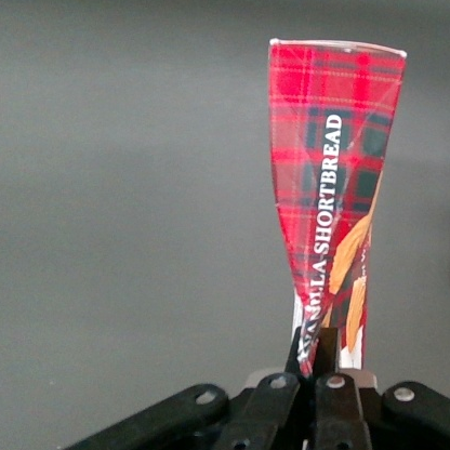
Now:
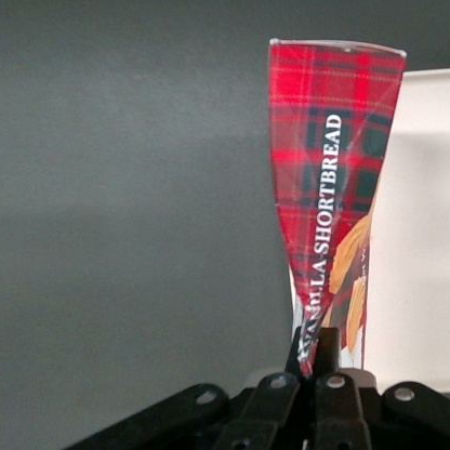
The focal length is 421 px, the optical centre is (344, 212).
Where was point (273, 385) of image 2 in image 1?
on the gripper
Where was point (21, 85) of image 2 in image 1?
hidden
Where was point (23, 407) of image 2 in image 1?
[265, 300]
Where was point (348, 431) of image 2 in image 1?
on the gripper
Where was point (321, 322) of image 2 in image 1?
moved
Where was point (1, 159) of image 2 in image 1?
hidden
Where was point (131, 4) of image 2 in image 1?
[379, 39]
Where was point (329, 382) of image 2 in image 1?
on the gripper
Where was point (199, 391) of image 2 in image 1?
on the gripper
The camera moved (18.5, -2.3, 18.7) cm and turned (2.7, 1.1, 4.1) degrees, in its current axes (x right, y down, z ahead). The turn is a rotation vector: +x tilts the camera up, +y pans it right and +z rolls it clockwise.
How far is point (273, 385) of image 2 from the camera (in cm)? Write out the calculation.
Same point in image 1: it moves with the camera, so can't triangulate
Depth by eye ≈ 11.5 cm
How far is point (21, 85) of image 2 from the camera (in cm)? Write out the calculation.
Same point in image 1: hidden, so can't triangulate
Depth by eye ≈ 33.9 cm
